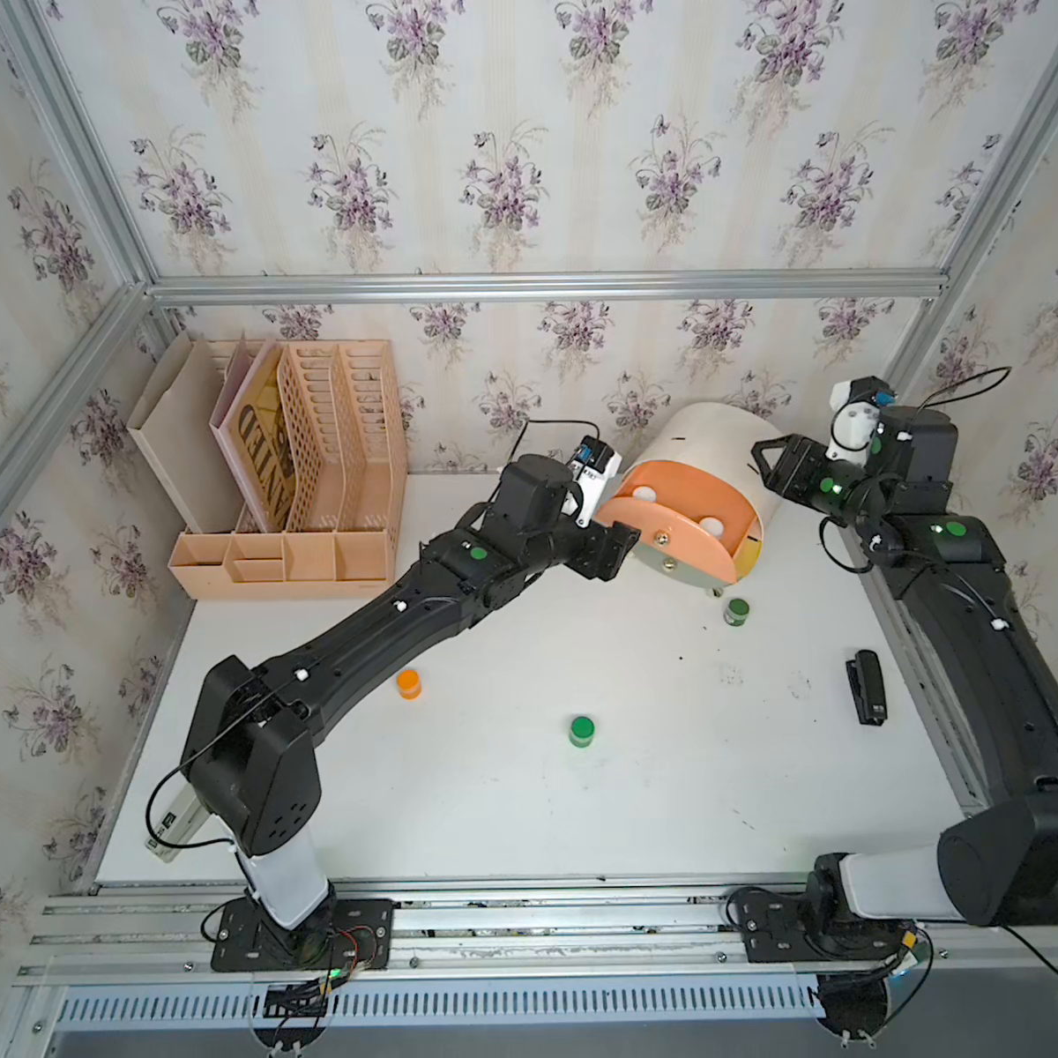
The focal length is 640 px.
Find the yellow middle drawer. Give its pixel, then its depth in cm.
(750, 552), 91.7 cm
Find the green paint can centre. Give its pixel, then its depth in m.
(583, 727), 0.876 m
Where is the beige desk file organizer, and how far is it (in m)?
(321, 458), 1.217 m
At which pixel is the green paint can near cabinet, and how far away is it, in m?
(734, 615), 1.001 m
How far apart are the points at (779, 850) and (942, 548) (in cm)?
48.2
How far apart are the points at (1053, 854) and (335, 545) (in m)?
0.89
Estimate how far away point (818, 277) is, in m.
0.97
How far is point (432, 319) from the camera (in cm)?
104.5
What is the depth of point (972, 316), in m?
0.96
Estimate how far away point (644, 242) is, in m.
0.95
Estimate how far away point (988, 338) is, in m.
0.93
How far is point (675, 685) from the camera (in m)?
0.95
